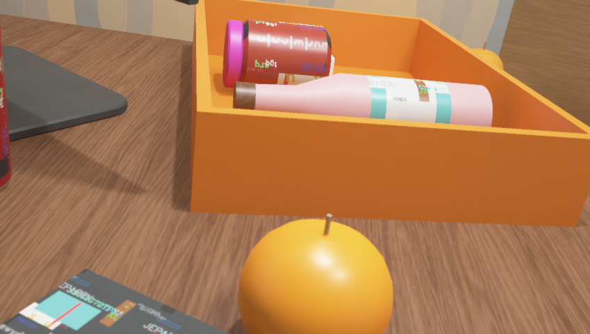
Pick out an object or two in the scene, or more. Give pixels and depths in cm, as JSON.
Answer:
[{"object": "jar", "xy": [275, 53], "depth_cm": 60.9}, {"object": "bottle", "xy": [373, 99], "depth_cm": 52.1}]

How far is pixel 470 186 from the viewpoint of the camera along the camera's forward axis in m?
0.441

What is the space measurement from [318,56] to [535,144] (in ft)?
0.843

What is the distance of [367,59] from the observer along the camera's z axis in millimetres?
798

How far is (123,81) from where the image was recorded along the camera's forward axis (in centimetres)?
63.9

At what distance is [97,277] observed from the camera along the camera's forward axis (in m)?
0.296

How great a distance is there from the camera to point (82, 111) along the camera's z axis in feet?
1.724

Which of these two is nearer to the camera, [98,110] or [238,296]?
[238,296]

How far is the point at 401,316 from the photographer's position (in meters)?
0.344

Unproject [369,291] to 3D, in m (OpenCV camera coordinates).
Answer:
(0.033, 0.055, 0.266)

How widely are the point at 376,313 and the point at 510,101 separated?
0.357m

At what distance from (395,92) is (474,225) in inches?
5.54

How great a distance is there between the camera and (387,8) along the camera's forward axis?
97.9 cm

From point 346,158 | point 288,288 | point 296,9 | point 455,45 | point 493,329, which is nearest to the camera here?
point 288,288

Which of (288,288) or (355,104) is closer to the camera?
(288,288)

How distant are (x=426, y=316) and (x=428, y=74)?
45.9 centimetres

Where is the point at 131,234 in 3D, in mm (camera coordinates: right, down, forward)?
(-104, 43, 382)

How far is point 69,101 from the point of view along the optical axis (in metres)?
0.543
